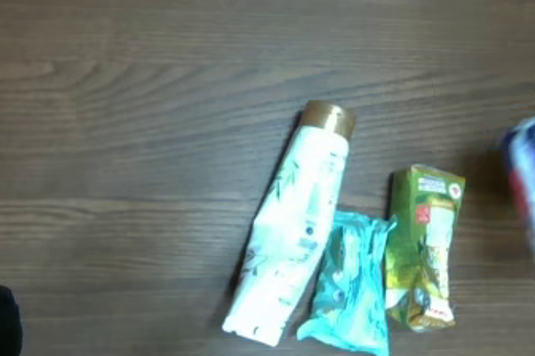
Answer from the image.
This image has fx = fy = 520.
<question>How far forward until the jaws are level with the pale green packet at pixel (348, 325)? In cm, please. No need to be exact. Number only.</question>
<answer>24</answer>
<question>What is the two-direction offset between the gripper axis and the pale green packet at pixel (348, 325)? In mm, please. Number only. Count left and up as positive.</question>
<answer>[-54, -257]</answer>
